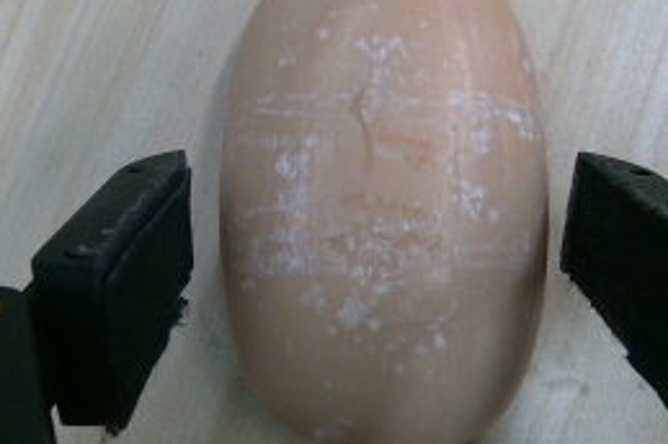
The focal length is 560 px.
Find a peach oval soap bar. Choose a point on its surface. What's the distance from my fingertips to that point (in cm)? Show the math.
Where the fingertips would meet: at (378, 189), depth: about 11.4 cm
Peach oval soap bar: at (385, 174), depth: about 9.2 cm
Ahead = object depth - fingertip depth = 9.2 - 11.4 = -2.2 cm
Right of the fingertips: about -0.1 cm
Down from the fingertips: about -0.4 cm
Distance = sqrt(ahead^2 + right^2 + down^2) = sqrt((-2.2)^2 + (-0.1)^2 + (-0.4)^2) = 2.2 cm
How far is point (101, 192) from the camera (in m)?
0.080
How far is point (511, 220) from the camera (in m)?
0.093
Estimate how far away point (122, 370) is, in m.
0.069
